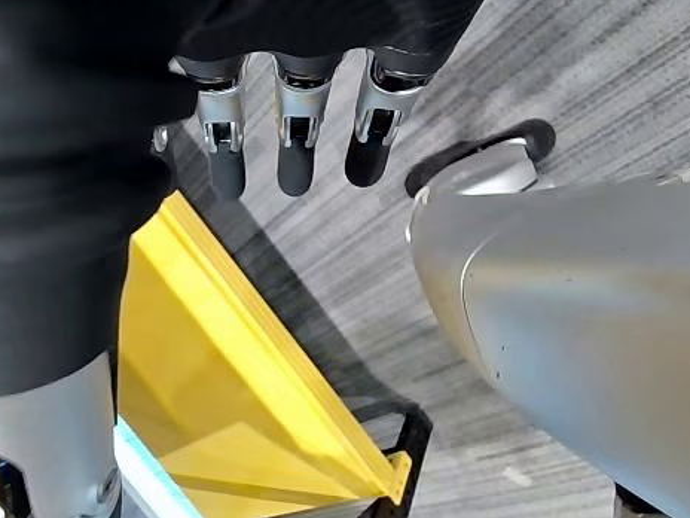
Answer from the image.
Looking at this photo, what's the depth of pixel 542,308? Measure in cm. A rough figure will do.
19 centimeters
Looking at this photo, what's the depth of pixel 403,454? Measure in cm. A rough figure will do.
71 centimeters
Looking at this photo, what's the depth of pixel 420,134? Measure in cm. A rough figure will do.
63 centimeters
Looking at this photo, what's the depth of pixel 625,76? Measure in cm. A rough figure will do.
55 centimeters
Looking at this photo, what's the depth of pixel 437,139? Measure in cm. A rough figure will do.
62 centimeters
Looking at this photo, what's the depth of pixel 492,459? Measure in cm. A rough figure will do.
80 centimeters
